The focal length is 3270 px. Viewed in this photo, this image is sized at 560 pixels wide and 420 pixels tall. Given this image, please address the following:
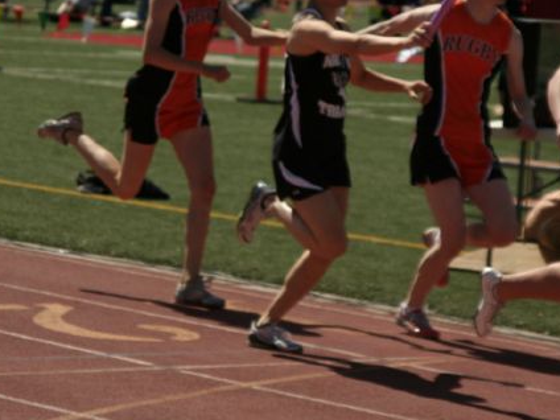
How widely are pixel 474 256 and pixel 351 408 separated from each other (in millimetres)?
9603

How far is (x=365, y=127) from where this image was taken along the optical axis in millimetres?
39626

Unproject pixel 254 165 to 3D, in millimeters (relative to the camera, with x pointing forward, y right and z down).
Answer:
(30740, -242, -415)

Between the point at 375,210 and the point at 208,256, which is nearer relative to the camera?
the point at 208,256

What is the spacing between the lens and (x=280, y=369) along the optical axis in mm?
15266

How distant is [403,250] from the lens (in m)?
23.2

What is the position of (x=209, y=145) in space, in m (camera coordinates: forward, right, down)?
(18.29, -0.39, -0.36)

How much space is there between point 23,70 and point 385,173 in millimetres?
16355

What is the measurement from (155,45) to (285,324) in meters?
1.67

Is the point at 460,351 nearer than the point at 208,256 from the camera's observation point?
Yes

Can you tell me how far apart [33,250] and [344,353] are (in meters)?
5.06

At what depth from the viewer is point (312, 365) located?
51.3 feet

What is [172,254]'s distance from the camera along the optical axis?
844 inches

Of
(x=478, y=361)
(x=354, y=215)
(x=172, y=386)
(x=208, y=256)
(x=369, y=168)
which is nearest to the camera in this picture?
(x=172, y=386)

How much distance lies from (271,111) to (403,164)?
8584 millimetres

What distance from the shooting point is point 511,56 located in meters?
17.0

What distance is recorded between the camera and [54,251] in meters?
21.1

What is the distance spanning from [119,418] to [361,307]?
6.87 meters

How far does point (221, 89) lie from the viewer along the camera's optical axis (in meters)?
47.7

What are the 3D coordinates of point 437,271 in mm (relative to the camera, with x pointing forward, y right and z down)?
(17456, 841, 327)

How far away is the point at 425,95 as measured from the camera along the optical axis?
15.4 m

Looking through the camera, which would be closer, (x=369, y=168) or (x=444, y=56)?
(x=444, y=56)

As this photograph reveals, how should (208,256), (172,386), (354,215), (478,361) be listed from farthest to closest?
(354,215)
(208,256)
(478,361)
(172,386)
